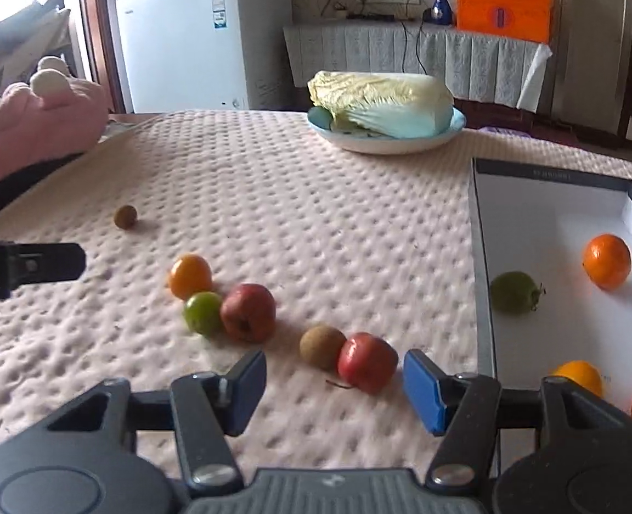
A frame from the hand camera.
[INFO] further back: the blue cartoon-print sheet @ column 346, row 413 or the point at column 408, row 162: no blue cartoon-print sheet in this image
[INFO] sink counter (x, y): no sink counter visible
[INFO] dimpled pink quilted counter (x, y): column 329, row 228
